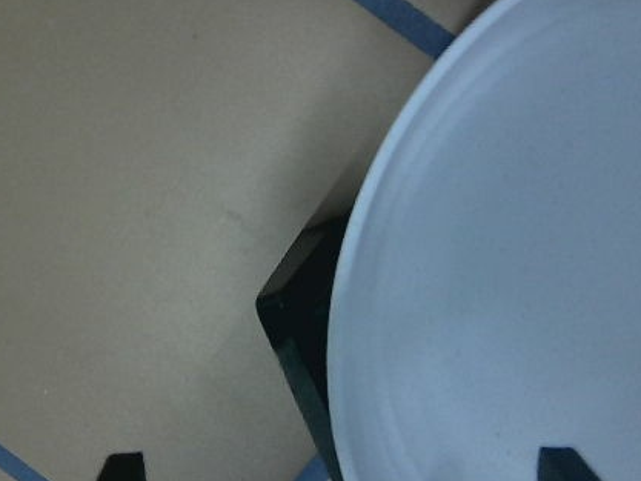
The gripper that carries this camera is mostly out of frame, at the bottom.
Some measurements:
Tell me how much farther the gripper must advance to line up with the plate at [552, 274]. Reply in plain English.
Still 50 mm.

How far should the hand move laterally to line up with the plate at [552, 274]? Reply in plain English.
Roughly 65 mm to the right for the plate at [552, 274].

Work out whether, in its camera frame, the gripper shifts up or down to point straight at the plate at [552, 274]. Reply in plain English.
In the picture, up.

